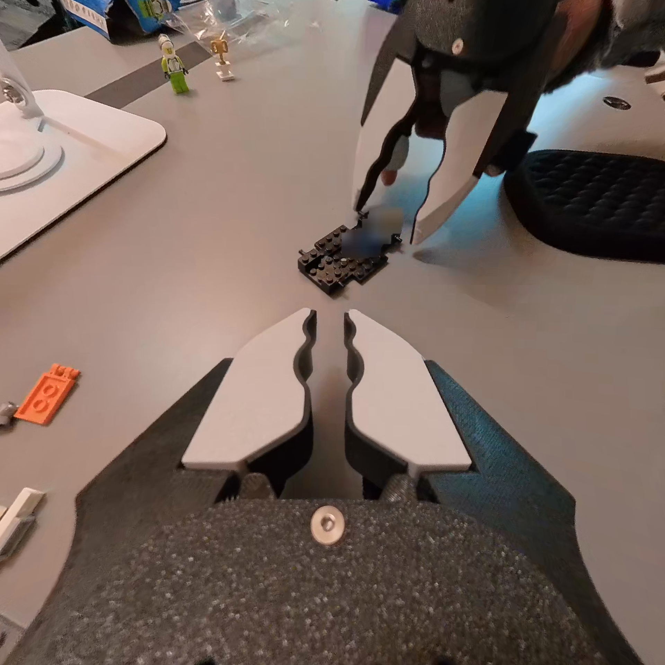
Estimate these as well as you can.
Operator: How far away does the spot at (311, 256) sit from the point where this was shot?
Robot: 20.2 cm
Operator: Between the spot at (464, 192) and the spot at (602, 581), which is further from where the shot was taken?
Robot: the spot at (464, 192)
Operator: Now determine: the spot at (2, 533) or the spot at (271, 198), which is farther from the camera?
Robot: the spot at (271, 198)
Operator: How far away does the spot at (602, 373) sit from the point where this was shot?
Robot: 18.1 cm
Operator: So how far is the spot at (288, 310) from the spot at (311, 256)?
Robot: 4.4 cm
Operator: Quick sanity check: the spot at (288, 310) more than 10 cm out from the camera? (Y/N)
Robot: Y
